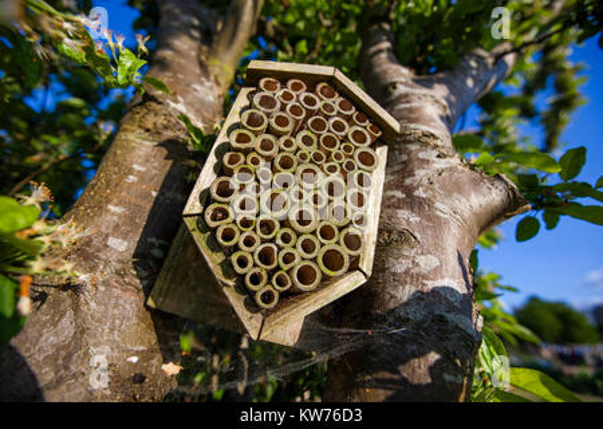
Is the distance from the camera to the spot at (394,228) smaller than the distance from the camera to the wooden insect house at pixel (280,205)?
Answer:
No.
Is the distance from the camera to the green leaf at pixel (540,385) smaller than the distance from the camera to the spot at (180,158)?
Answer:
Yes.
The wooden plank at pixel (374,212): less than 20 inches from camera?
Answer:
Yes.
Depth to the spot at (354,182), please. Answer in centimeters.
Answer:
33.8 centimeters.
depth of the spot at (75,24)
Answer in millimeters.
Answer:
311 millimeters.
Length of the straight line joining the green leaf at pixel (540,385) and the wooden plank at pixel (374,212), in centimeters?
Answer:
21.4 centimeters.
